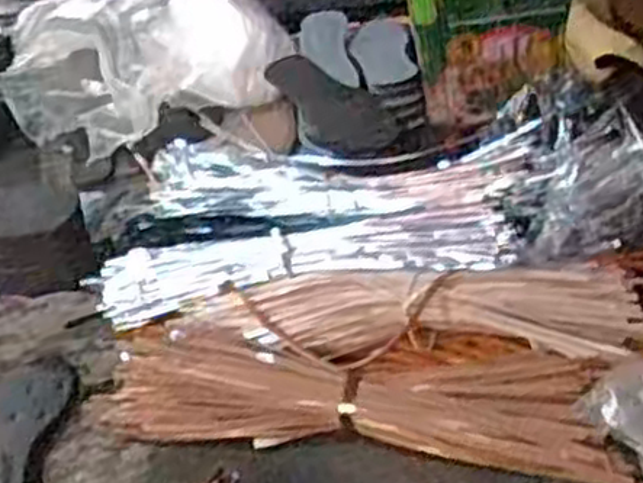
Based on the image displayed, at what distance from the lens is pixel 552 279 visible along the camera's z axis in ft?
3.499

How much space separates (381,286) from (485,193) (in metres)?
0.206

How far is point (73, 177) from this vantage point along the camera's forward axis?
1487mm

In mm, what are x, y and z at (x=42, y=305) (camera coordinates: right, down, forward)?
(-345, 79, 1281)

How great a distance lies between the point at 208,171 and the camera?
1450mm

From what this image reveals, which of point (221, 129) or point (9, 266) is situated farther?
point (221, 129)

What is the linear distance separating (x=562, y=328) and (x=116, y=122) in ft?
2.299

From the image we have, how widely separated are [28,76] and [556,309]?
870 mm

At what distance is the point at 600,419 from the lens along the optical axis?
3.065 feet

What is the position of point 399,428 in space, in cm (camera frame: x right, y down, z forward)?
(7.7, 18.3, 99.0)

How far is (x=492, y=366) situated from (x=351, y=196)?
37.1 cm

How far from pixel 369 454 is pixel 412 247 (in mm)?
244

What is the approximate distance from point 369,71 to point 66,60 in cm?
44.1

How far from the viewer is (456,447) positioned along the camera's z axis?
97.4 cm

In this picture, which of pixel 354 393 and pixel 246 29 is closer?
pixel 354 393

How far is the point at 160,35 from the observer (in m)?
1.521

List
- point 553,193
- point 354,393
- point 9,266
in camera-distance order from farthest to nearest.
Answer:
point 9,266, point 553,193, point 354,393

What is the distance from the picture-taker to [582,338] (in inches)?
40.83

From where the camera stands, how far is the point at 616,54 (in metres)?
1.101

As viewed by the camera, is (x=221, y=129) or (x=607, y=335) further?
(x=221, y=129)

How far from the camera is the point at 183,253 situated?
125.4cm

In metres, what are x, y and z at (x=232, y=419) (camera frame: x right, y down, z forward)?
(-0.090, 0.182, 1.042)

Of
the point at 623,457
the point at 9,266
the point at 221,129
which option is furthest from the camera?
the point at 221,129
